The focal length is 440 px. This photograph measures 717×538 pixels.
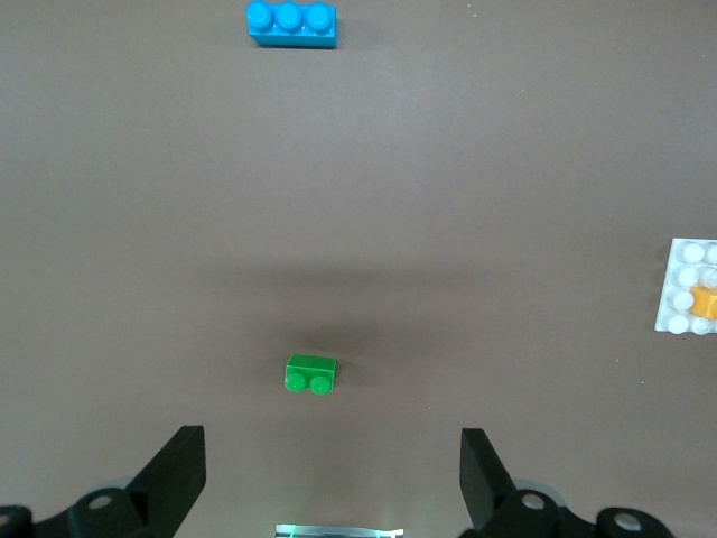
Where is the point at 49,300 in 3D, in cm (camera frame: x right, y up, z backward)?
(-42.0, -3.6, -57.8)

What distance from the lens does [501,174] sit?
540 mm

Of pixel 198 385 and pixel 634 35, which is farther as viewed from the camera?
pixel 198 385

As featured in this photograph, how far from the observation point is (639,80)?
515 millimetres

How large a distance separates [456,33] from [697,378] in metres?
0.569

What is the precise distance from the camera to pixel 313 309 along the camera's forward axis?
1.906 ft

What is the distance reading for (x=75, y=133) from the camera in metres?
0.528

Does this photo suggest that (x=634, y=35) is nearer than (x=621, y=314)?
Yes

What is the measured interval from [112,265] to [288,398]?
11.64 inches

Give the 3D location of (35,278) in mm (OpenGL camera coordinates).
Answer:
(-434, -6, -571)

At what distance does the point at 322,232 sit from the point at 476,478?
45.2cm

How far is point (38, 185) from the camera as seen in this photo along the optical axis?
1.780ft

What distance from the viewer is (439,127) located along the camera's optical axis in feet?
1.730

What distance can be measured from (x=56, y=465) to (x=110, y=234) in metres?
0.369

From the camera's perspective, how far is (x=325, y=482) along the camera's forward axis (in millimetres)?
646

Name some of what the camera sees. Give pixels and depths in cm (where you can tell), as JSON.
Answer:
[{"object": "green brick", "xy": [310, 373], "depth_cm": 56.0}, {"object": "block", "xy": [706, 300]}]

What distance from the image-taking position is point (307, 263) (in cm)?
56.6
